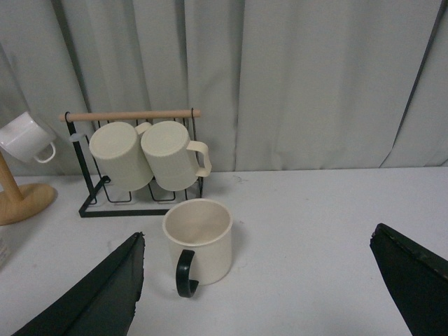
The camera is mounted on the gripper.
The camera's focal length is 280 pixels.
Forward gap along the approach axis between gripper tips and the cup at <170, 150>?
A. 57.5cm
B. 110.1cm
C. 30.0cm
C. 30.0cm
The cup at <170, 150>, left or right of the fingertips, and how much?
A. 8.9cm to the left
B. 8.9cm to the right
A. 8.9cm to the left
